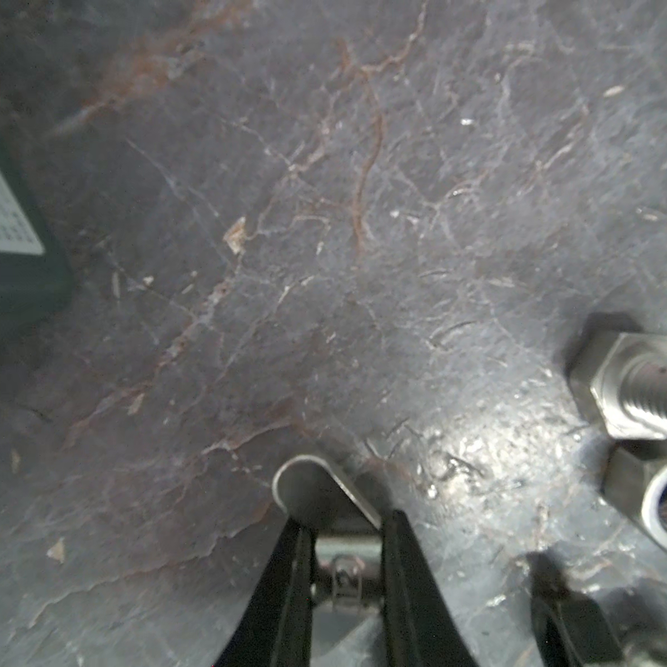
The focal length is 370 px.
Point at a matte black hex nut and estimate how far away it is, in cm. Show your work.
Position in the image: (573, 633)
Endpoints: (533, 631), (612, 631)
Span in pixels = 612 − 533 = 79 px
Physical span ≈ 2.0 cm
Distance from the camera = focal length × physical span / span in pixels = 370 × 2.0 / 79 = 9.4 cm
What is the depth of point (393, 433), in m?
0.096
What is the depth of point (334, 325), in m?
0.093
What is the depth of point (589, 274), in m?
0.095
